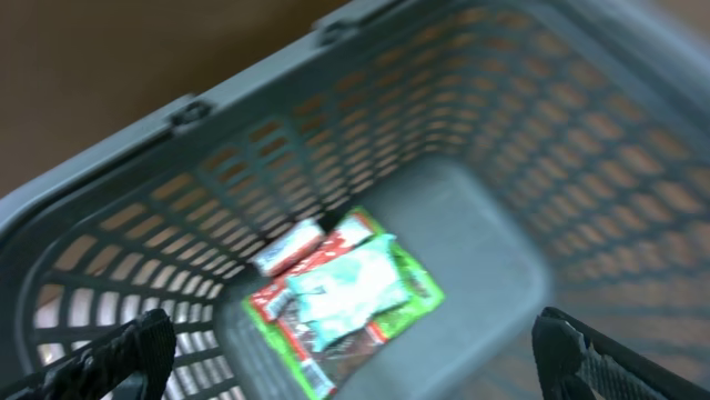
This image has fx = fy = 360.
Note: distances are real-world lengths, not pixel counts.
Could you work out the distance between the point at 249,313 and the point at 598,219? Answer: It's about 37.0 cm.
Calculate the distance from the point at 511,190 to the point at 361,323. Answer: Roughly 21.9 cm.
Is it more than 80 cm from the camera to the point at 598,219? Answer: No.
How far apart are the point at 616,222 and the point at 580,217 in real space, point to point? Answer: 3.5 cm
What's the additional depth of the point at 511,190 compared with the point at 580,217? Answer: 7.0 cm more distance.
